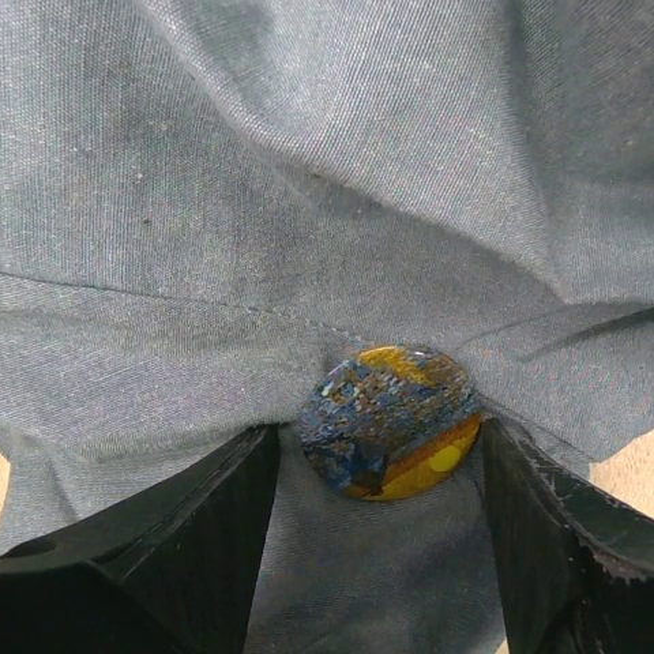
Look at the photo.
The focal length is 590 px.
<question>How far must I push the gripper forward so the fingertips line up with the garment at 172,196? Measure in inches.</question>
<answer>Still 0.3in.</answer>
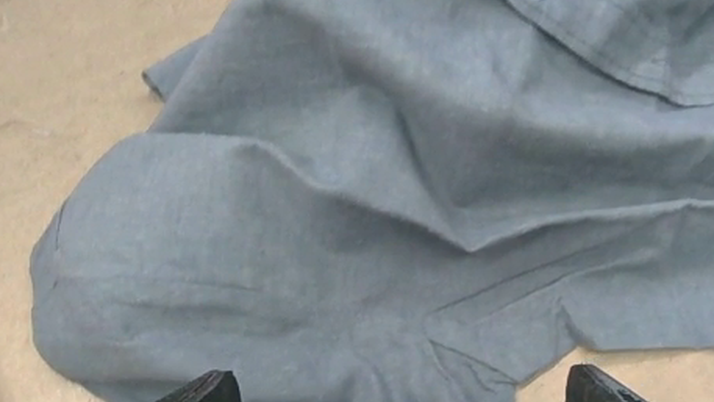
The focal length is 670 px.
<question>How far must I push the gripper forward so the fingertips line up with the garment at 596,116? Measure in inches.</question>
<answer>Still 5.3in.</answer>
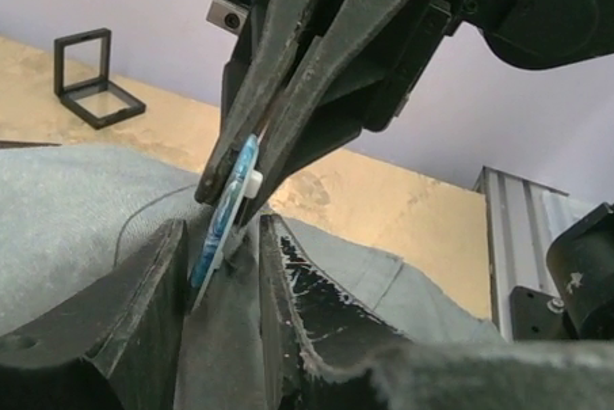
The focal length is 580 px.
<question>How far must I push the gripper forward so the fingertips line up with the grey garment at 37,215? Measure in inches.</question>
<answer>Still 1.1in.</answer>
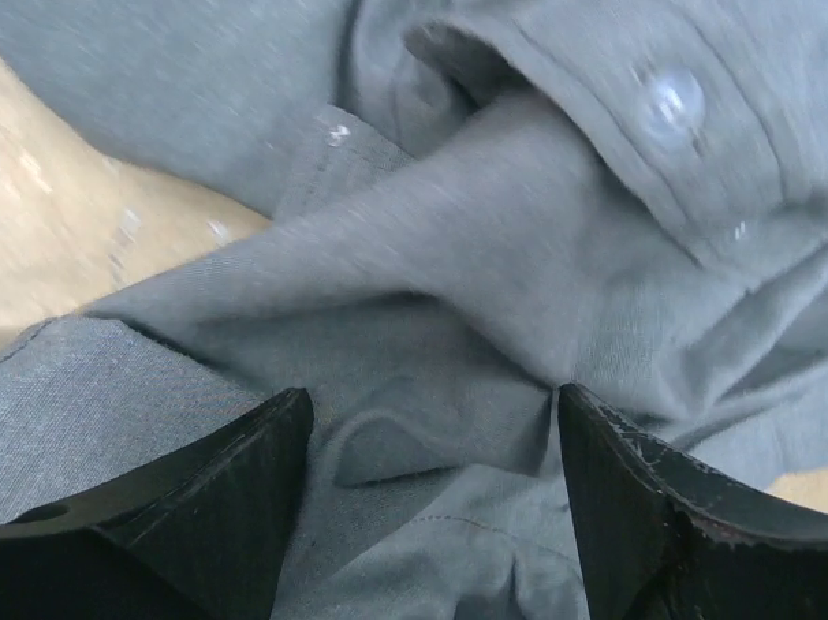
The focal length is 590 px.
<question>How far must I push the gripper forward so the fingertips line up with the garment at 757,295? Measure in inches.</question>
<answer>Still 1.8in.</answer>
